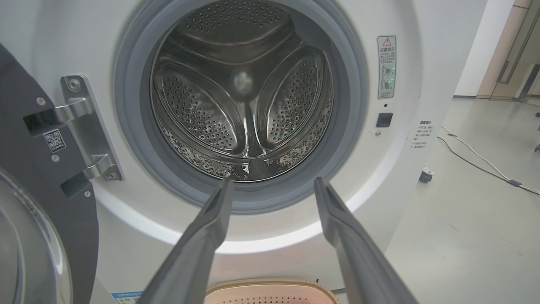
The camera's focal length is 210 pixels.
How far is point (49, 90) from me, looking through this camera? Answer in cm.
about 20.7 centimetres
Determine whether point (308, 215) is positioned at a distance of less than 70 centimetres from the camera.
yes
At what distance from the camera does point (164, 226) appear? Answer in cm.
about 32.6 centimetres
